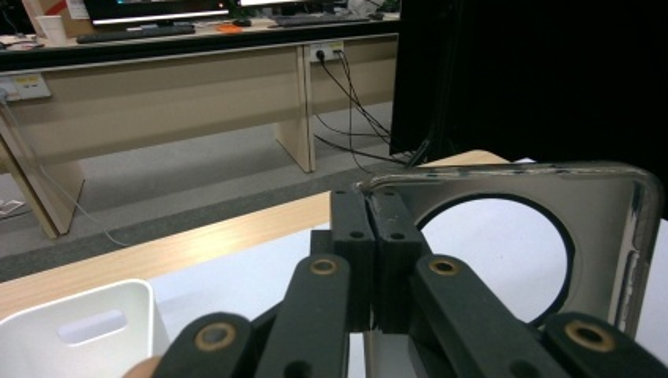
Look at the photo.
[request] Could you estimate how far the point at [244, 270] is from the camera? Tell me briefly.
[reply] The z-distance from the camera to the point at [244, 270] is 14.9 inches.
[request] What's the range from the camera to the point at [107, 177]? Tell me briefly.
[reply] The distance between the lens and the point at [107, 177] is 76.8 inches.
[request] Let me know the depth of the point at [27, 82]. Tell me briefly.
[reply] Looking through the camera, the point at [27, 82] is about 47.0 inches away.
